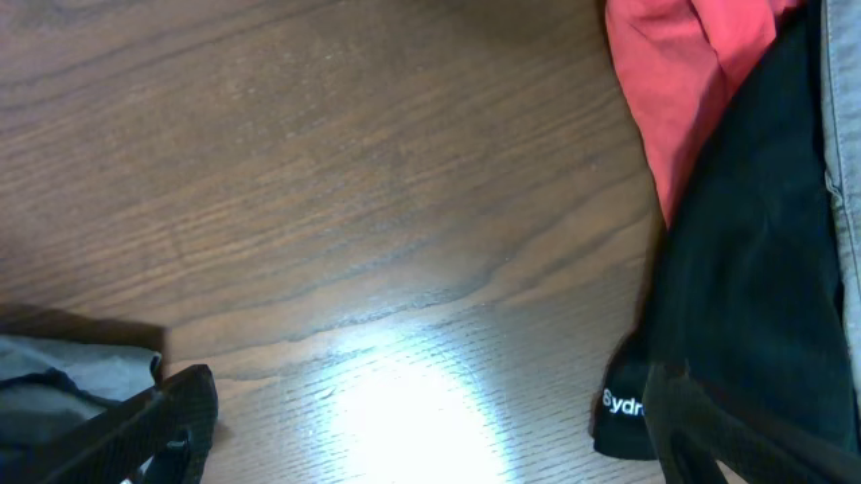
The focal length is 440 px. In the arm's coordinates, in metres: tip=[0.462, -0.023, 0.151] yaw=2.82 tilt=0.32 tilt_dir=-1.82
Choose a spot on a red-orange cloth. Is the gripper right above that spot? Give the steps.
Red-orange cloth: at (689, 45)
Where the gripper would land: (434, 271)
Gap right in the picture ~ 0.129 m
Gap up in the picture ~ 0.121 m
Picture right, in the arm's axes = (cos(yaw), sin(yaw)) = (cos(2.82), sin(2.82)) = (-0.949, 0.316)
Picture up, in the arm's axes = (-sin(yaw), cos(yaw)) = (-0.316, -0.949)
Move = gap right * picture right + gap up * picture up = 0.129 * (-0.949, 0.316) + 0.121 * (-0.316, -0.949) = (-0.161, -0.074) m
Goal = tip + move = (0.462, -0.023) + (-0.161, -0.074) = (0.301, -0.097) m
Length of the move = sqrt((-0.161)**2 + (-0.074)**2) = 0.177 m
Lined up (within 0.02 m)? 0.177 >= 0.02, so no
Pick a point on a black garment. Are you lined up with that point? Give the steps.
Black garment: at (740, 324)
Where the gripper would land: (434, 271)
Gap right in the picture ~ 0.165 m
Gap up in the picture ~ -0.025 m
Picture right, in the arm's axes = (cos(yaw), sin(yaw)) = (cos(2.82), sin(2.82)) = (-0.949, 0.316)
Picture up, in the arm's axes = (-sin(yaw), cos(yaw)) = (-0.316, -0.949)
Move = gap right * picture right + gap up * picture up = 0.165 * (-0.949, 0.316) + (-0.025) * (-0.316, -0.949) = (-0.149, 0.076) m
Goal = tip + move = (0.462, -0.023) + (-0.149, 0.076) = (0.313, 0.053) m
Length of the move = sqrt((-0.149)**2 + 0.076**2) = 0.167 m
Lined up (within 0.02 m)? 0.167 >= 0.02, so no
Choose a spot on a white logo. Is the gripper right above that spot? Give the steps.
White logo: at (628, 405)
Where the gripper would land: (434, 271)
Gap right in the picture ~ 0.113 m
Gap up in the picture ~ -0.076 m
Picture right, in the arm's axes = (cos(yaw), sin(yaw)) = (cos(2.82), sin(2.82)) = (-0.949, 0.316)
Picture up, in the arm's axes = (-sin(yaw), cos(yaw)) = (-0.316, -0.949)
Move = gap right * picture right + gap up * picture up = 0.113 * (-0.949, 0.316) + (-0.076) * (-0.316, -0.949) = (-0.083, 0.108) m
Goal = tip + move = (0.462, -0.023) + (-0.083, 0.108) = (0.379, 0.085) m
Length of the move = sqrt((-0.083)**2 + 0.108**2) = 0.136 m
Lined up (within 0.02 m)? 0.136 >= 0.02, so no
